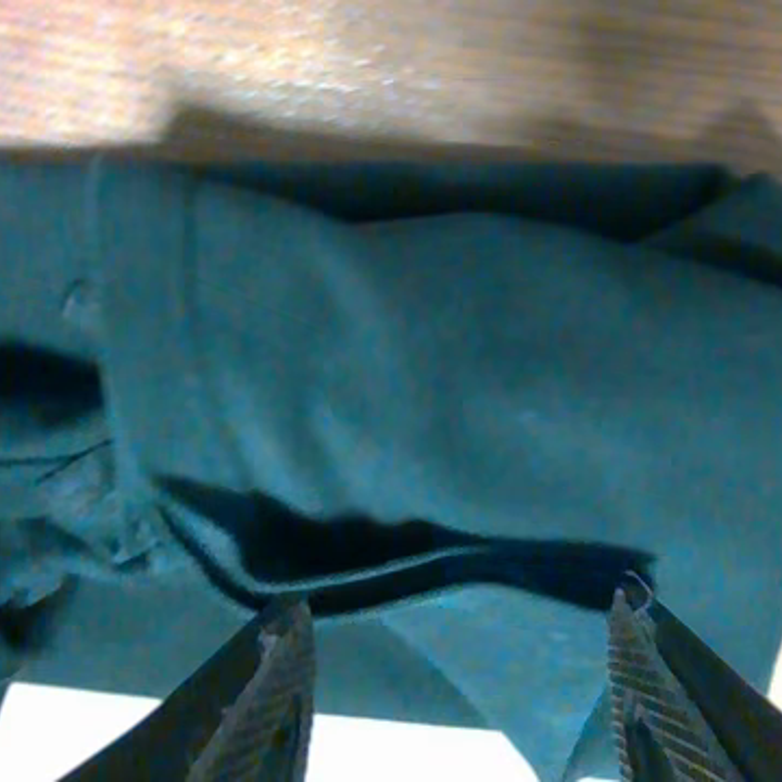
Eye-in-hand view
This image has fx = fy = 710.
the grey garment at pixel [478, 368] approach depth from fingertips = 6.5 cm
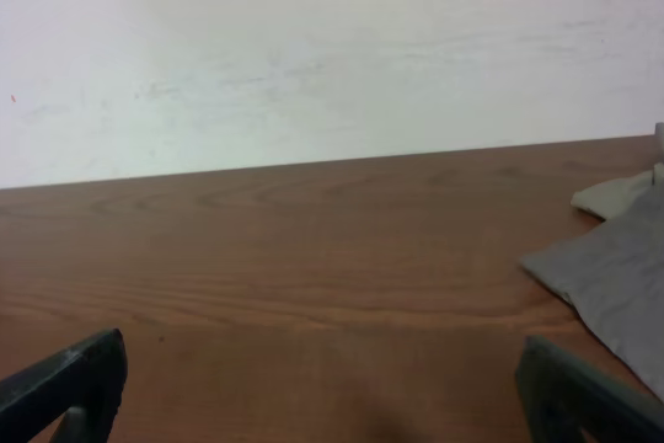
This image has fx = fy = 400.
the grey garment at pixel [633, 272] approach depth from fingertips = 19.7 cm
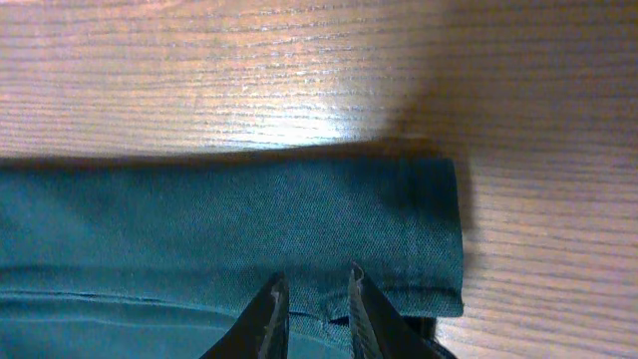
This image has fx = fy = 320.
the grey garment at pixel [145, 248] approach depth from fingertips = 5.7 cm
